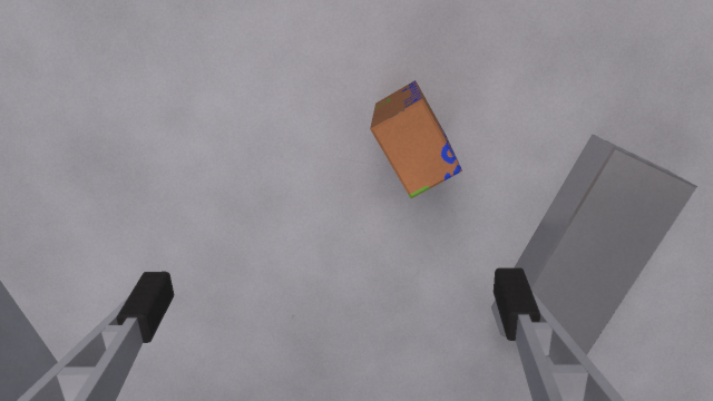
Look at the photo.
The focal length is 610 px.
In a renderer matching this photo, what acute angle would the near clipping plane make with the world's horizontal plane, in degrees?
17
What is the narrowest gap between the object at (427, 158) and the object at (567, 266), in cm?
4.9
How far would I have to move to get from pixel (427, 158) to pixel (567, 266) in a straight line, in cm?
7.9
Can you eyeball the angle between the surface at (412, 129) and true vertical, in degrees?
90
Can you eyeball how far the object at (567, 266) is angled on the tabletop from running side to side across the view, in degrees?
65
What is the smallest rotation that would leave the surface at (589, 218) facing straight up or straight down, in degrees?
0
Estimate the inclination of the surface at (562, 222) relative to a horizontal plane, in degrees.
89
